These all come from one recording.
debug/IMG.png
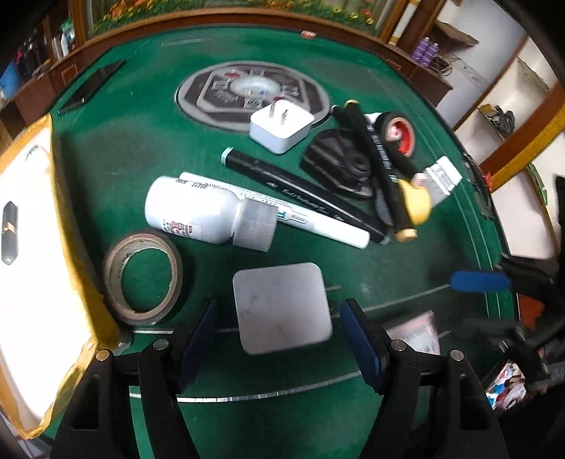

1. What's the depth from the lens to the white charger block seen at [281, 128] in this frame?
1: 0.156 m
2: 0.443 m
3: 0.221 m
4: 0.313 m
1: 0.156 m
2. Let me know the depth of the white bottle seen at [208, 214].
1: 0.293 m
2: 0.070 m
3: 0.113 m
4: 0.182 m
3: 0.113 m
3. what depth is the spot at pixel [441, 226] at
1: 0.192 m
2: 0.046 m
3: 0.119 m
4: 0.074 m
1: 0.192 m
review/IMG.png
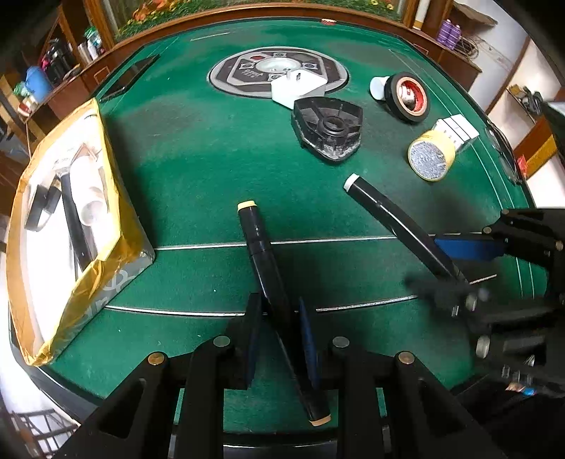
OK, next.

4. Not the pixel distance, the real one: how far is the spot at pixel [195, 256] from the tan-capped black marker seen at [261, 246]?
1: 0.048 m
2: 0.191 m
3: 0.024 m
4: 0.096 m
1: 0.048 m
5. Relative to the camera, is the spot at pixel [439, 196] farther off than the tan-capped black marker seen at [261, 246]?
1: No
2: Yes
2: Yes
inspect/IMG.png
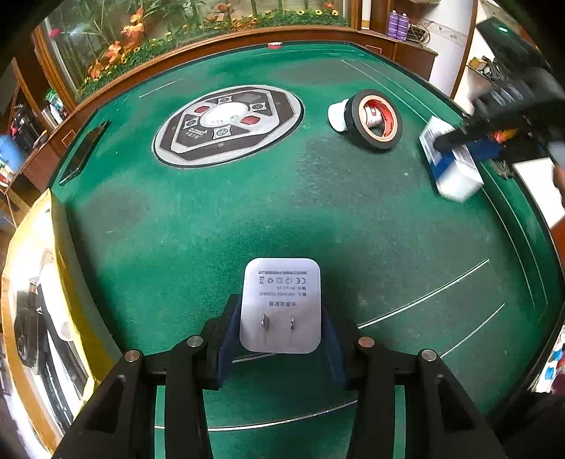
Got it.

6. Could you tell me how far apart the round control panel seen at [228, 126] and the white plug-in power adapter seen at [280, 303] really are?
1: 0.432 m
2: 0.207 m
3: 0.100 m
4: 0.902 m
2: 0.207 m
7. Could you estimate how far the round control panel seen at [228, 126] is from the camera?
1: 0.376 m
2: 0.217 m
2: 0.217 m
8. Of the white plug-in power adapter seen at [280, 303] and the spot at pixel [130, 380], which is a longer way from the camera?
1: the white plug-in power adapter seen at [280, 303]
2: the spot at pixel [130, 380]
1: the white plug-in power adapter seen at [280, 303]
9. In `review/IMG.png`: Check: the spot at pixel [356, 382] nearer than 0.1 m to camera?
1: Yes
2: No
1: Yes
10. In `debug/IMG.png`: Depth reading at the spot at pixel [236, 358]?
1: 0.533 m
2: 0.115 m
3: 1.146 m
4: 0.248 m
2: 0.115 m
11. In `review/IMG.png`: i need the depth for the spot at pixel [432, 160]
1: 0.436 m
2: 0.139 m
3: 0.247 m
2: 0.139 m
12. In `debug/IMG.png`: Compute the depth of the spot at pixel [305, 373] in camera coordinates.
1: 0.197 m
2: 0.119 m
2: 0.119 m
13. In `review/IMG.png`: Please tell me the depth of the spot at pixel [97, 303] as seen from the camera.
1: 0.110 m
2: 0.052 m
1: 0.110 m
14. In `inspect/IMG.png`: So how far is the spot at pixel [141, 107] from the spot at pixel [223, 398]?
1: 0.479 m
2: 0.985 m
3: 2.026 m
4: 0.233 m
1: 0.479 m
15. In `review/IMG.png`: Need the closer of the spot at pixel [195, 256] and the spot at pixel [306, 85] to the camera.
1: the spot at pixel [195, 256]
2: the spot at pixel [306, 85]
1: the spot at pixel [195, 256]
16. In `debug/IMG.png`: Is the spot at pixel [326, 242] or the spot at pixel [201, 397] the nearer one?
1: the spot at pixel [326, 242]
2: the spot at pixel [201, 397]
2: the spot at pixel [201, 397]
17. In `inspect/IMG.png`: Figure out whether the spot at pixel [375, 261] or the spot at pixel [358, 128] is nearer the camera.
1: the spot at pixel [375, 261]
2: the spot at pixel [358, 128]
1: the spot at pixel [375, 261]
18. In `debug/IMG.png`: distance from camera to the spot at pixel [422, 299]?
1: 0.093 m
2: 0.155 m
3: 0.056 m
2: 0.155 m
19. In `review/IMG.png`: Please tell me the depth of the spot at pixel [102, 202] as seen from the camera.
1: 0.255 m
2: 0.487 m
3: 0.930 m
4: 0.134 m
4: 0.134 m
